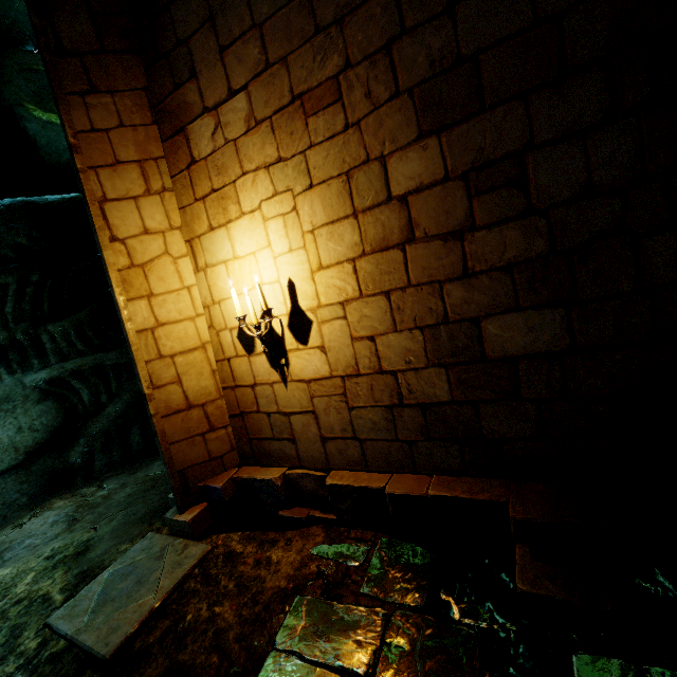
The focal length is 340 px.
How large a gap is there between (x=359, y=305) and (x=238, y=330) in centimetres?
146

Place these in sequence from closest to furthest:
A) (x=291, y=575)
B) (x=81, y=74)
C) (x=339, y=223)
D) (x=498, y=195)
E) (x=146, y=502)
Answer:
(x=498, y=195) < (x=339, y=223) < (x=291, y=575) < (x=81, y=74) < (x=146, y=502)

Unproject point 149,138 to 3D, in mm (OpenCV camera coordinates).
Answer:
(-1947, -2067, 3490)

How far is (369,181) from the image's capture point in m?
2.65

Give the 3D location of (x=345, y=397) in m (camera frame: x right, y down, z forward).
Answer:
(0.07, 0.56, 3.21)

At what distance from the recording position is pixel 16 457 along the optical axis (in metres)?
5.76

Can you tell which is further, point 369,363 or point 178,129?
point 178,129

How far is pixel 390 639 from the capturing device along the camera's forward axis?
231cm

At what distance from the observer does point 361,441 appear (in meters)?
3.24

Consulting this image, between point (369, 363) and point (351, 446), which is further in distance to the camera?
point (351, 446)

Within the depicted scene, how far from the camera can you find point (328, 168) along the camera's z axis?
2.78 meters

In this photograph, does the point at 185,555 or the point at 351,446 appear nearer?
the point at 351,446

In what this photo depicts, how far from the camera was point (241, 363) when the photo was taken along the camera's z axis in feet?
12.2

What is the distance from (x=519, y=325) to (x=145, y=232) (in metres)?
3.68

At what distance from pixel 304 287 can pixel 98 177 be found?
239 cm

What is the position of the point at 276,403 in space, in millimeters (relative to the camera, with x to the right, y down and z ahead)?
(-663, 697, 3625)

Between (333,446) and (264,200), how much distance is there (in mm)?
2464

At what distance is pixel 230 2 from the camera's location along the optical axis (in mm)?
2830

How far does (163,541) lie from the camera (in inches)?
152

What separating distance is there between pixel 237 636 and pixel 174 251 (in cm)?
358

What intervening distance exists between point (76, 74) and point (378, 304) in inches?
144

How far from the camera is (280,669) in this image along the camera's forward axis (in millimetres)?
2305

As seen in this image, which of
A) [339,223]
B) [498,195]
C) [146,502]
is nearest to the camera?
[498,195]
